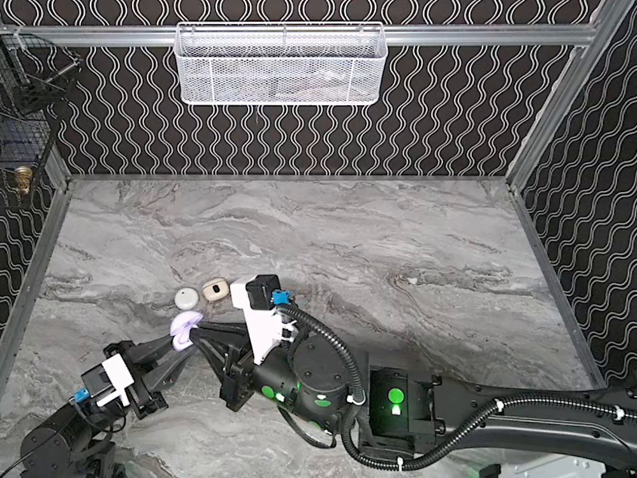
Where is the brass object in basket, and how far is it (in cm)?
(23, 173), 83.1 cm
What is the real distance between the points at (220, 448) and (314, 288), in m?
0.371
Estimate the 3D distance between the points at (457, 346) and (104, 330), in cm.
70.9
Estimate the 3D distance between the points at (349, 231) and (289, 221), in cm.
14.4
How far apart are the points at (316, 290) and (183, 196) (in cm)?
41.8
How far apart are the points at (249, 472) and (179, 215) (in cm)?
59.5
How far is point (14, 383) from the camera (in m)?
0.897
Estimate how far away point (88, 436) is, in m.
0.574
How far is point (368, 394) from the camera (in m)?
0.422
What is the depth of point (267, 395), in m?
0.518
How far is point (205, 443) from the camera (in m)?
0.831
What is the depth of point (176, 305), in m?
0.989
